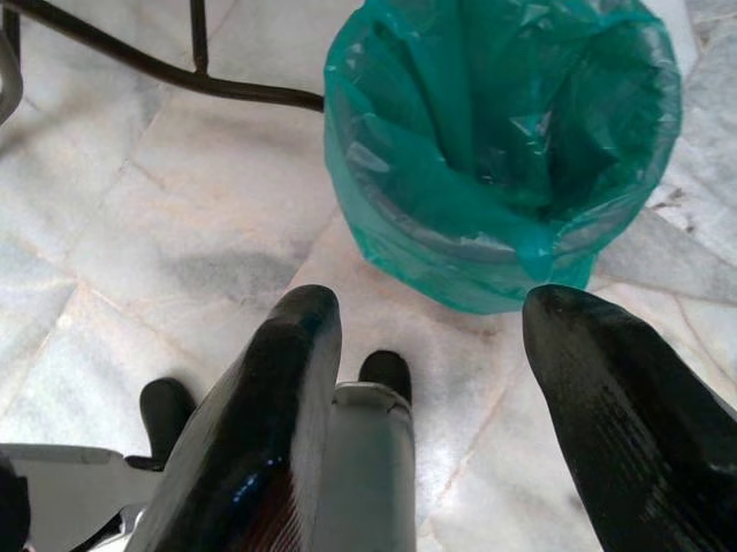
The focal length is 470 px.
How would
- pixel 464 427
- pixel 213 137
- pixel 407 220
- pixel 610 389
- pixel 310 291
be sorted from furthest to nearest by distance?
pixel 213 137
pixel 464 427
pixel 407 220
pixel 310 291
pixel 610 389

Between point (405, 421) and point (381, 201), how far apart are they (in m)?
0.180

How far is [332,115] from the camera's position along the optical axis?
39.0cm

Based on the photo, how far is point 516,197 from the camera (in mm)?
572

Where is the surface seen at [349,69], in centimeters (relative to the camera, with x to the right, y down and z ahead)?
(-1.7, -16.8, 38.1)

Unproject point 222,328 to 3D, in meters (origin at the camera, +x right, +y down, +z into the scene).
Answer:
(-0.208, 0.077, 0.652)

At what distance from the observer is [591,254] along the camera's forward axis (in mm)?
368

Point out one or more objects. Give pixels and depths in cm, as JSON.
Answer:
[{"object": "green-lined bin", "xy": [507, 148], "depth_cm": 55.5}]

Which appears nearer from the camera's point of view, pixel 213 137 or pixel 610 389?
pixel 610 389

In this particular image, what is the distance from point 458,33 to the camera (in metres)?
0.427

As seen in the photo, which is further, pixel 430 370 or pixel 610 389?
pixel 430 370

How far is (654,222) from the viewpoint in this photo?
64.0 cm

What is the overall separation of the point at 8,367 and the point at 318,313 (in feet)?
2.616

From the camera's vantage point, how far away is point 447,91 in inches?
17.35

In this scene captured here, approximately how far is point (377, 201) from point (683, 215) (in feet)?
1.649

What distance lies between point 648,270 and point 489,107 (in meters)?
0.329

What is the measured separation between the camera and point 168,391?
2.040ft

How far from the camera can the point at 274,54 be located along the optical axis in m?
0.704
